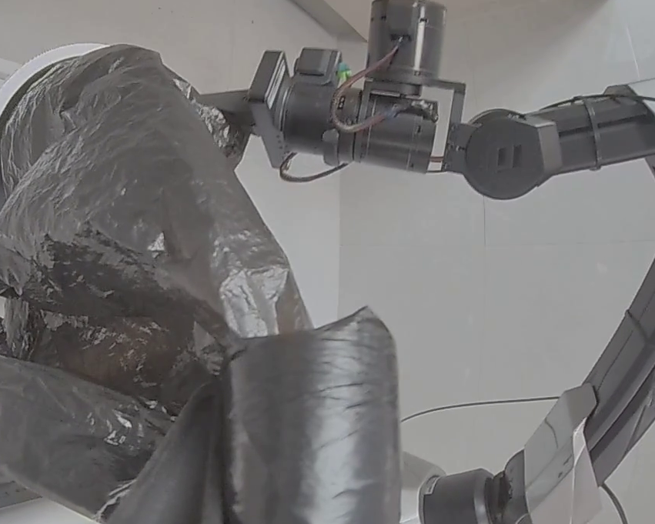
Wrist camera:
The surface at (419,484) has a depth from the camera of 16.4 in.
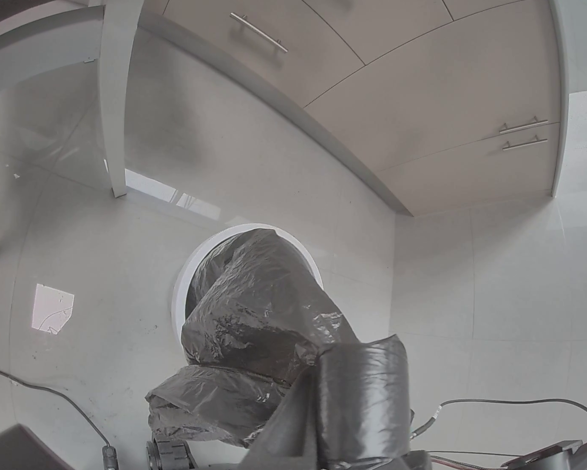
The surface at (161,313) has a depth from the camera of 15.9 in.
